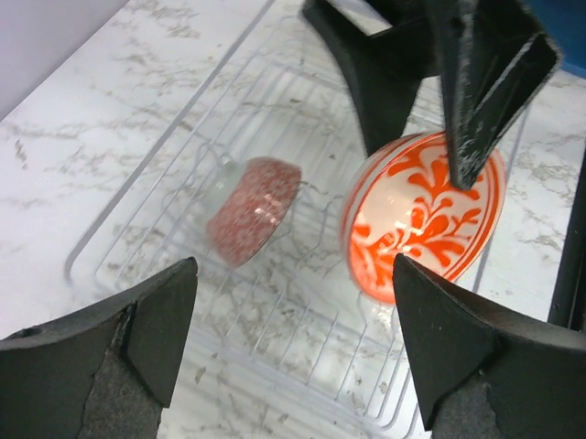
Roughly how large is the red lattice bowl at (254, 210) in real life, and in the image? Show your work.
Real size ≈ 9.6 cm
Edge pixels: (217, 250), (273, 158)
Size in pixels = √((273 - 217)² + (250 - 158)²) = 108 px
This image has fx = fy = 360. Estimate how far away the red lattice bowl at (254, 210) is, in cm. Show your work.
Distance from the camera = focal length · real size / size in pixels = 360 · 9.6 / 108 = 32.0 cm
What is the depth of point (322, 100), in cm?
49.6
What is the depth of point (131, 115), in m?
0.472
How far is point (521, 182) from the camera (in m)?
0.460
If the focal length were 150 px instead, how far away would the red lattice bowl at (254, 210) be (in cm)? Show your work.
Distance from the camera = focal length · real size / size in pixels = 150 · 9.6 / 108 = 13.3 cm
